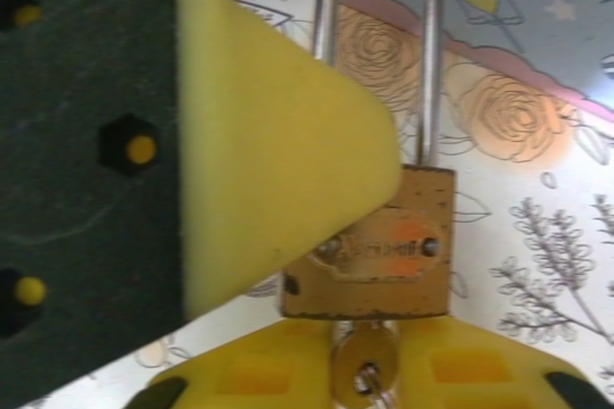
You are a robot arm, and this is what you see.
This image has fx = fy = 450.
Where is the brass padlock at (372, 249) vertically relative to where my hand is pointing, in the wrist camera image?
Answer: That's 2.9 cm up, gripper frame.
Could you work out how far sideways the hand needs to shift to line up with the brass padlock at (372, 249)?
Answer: It comes to 0.1 cm to the right.
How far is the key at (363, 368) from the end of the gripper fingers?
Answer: Estimated at 1.8 cm.
